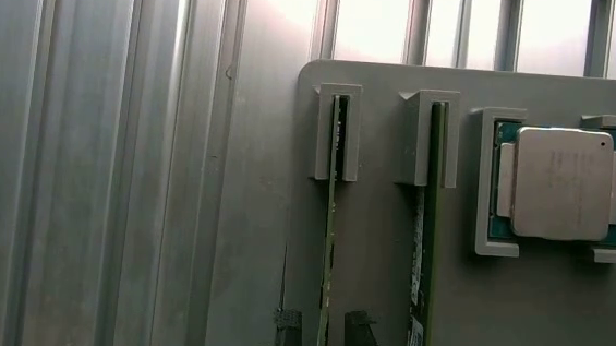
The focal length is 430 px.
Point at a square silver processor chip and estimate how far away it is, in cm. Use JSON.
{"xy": [560, 202], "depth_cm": 16.3}
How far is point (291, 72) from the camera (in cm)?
18.3
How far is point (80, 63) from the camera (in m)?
0.184
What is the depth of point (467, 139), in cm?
17.6
